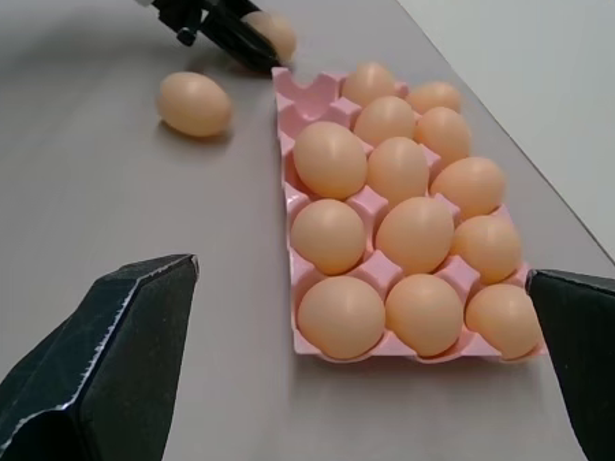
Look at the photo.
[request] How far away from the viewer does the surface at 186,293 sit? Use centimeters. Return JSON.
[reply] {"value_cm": 9.6}
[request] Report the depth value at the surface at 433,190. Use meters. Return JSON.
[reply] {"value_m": 0.334}
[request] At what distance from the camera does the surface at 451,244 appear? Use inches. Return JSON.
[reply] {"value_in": 11.4}
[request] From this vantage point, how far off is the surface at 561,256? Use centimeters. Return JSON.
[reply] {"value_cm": 35.7}
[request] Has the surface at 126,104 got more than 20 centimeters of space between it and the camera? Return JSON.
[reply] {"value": true}
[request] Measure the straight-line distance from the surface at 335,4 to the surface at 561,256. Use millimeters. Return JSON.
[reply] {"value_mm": 338}
